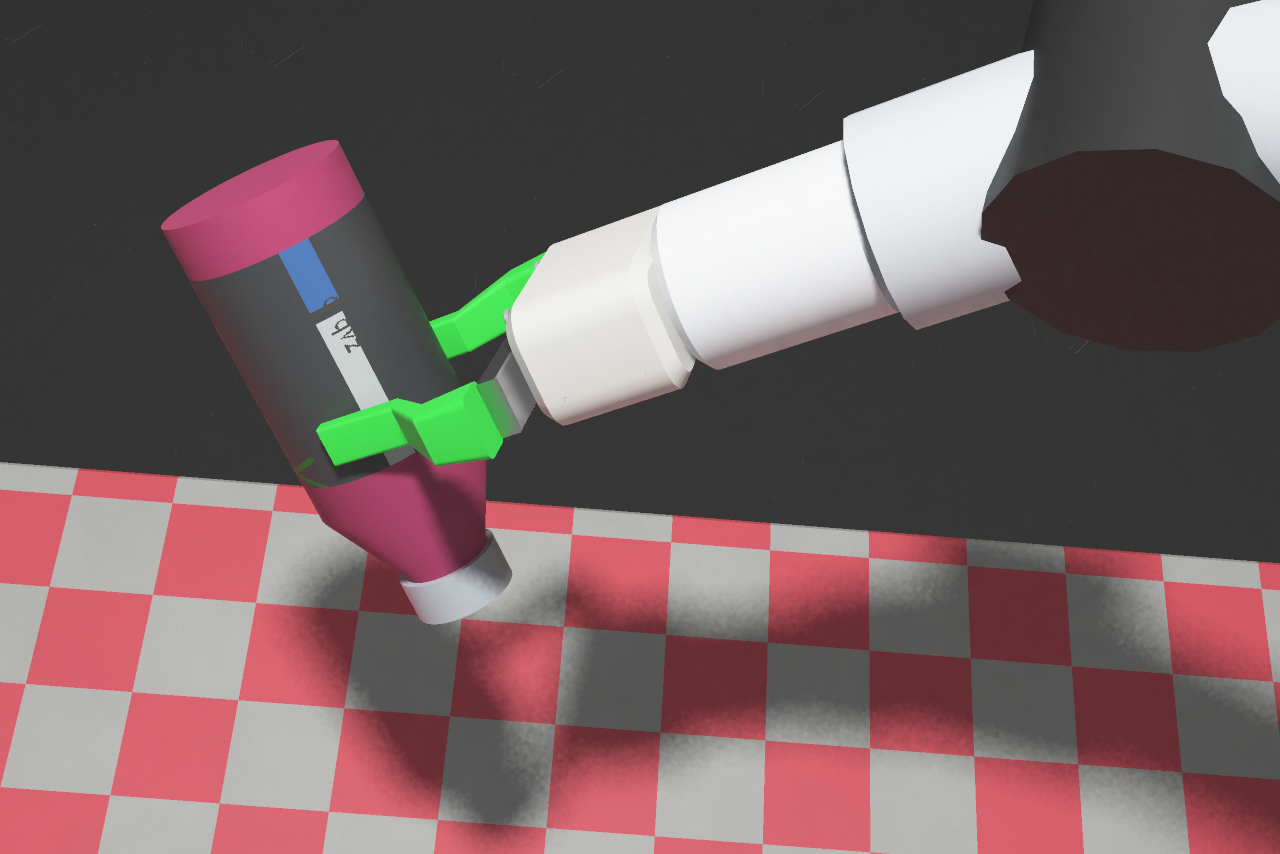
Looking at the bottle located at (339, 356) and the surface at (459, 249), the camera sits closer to the bottle located at (339, 356).
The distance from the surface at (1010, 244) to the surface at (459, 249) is 1.53 m.
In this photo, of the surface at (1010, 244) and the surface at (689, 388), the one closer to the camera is the surface at (1010, 244).
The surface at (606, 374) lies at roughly 0.43 m from the camera.
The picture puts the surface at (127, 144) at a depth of 1.95 m.
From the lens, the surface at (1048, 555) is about 0.79 m away.
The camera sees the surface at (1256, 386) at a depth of 1.88 m.
